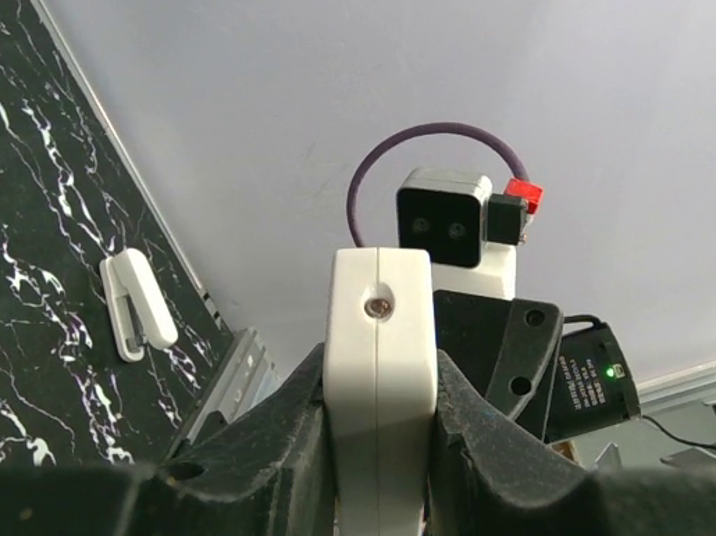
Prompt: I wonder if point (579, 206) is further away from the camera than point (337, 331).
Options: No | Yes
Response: Yes

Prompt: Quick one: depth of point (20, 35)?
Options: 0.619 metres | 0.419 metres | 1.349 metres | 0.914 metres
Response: 0.619 metres

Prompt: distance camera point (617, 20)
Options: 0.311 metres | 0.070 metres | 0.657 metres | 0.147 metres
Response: 0.657 metres

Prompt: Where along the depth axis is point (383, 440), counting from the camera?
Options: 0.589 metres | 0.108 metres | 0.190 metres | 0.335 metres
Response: 0.108 metres

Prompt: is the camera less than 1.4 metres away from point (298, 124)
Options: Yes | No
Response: Yes

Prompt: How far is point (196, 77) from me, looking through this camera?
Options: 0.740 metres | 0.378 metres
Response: 0.740 metres

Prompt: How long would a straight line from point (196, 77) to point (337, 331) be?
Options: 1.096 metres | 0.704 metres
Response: 0.704 metres

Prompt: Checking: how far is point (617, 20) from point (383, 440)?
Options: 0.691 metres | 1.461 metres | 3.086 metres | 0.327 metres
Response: 0.691 metres

